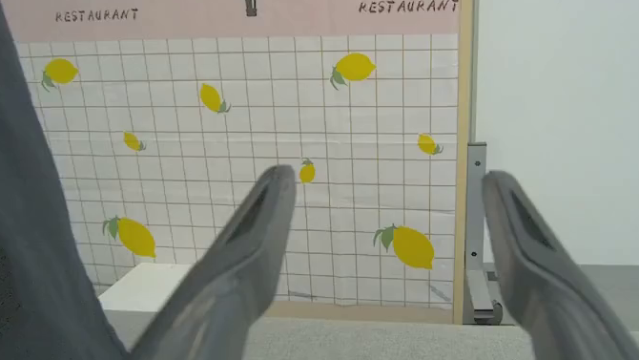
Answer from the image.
closer one? the point at <303, 336> / the point at <273, 211>
The point at <273, 211>
how far away is the point at <422, 266> from the camera in this shot
In cm, please.
Approx. 90.9 cm
I'd like the distance from the camera to the point at <551, 32>. In cm, please.
Approx. 87.1 cm
Where along the depth axis is the point at <587, 63>, counting from the camera in cm?
Approx. 87.2 cm
Estimate depth: the point at <628, 293>. In cm, please.
Approx. 100.6 cm
How far does the point at <447, 115> lie from the point of view of this shot in cm?
Approx. 80.5 cm
how far is it the point at <551, 32> to the point at <273, 211>
In cm, please.
Approx. 95.6 cm
Can you estimate how far the point at <628, 293> is from the point at <303, 336> in cm?
Approx. 91.9 cm
